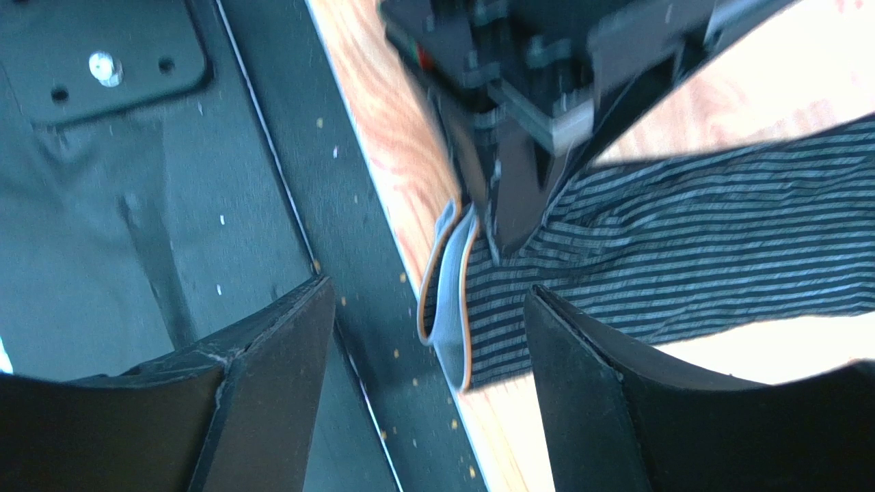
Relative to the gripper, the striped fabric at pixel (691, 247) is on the right.
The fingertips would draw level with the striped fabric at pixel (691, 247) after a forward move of six centimetres.
